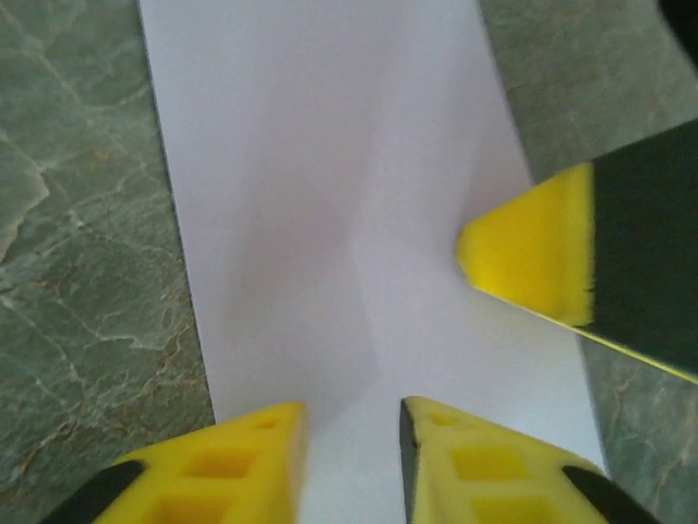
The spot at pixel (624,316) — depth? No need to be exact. 8cm.
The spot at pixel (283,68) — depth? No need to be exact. 11cm.
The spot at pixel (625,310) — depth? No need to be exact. 8cm.
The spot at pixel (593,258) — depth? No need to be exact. 9cm.
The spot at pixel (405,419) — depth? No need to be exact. 8cm.
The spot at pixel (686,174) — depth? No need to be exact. 8cm.
